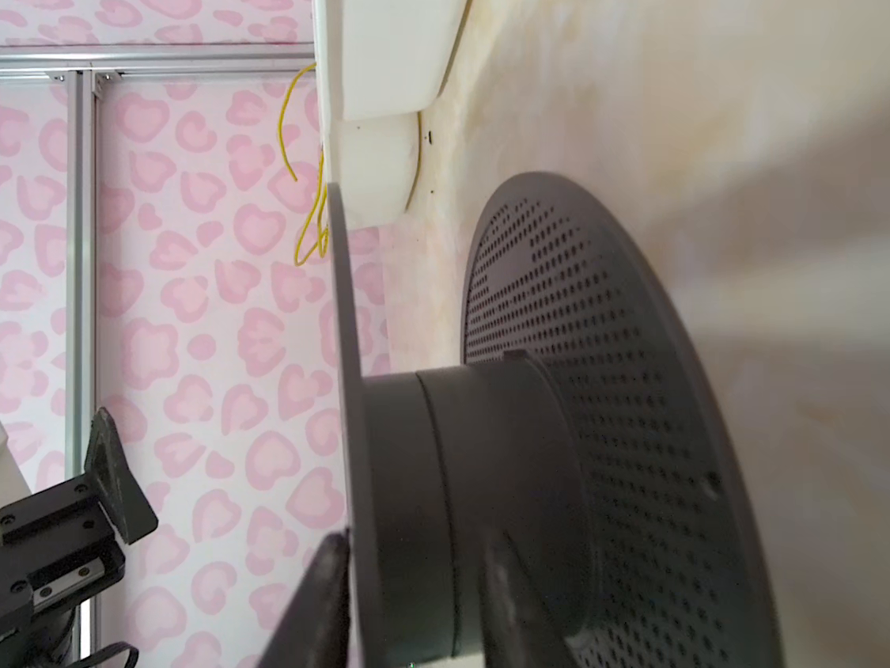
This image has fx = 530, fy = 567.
the dark grey perforated round spool at [676, 647] L/R of the gripper: Right
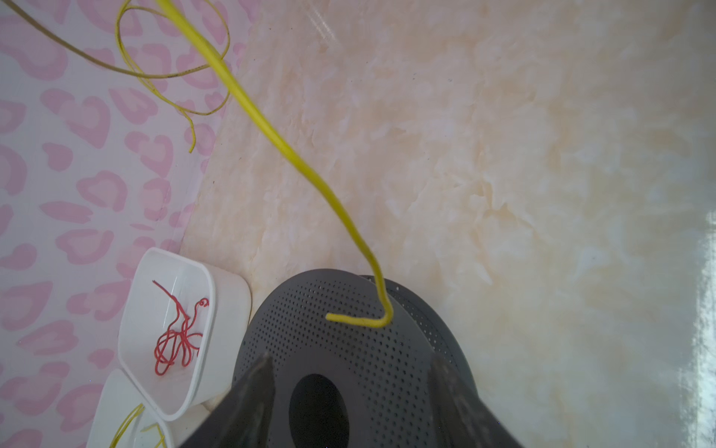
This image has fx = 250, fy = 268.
the dark grey perforated round spool at [374, 363] L/R of the gripper: Right
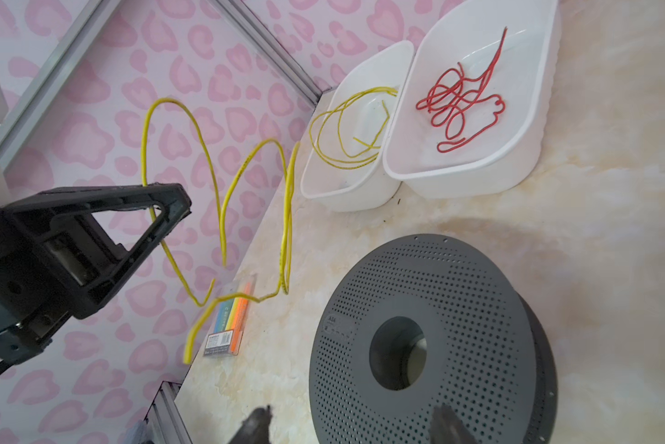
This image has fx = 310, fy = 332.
the grey spool at [425, 288] L/R of the gripper: Right
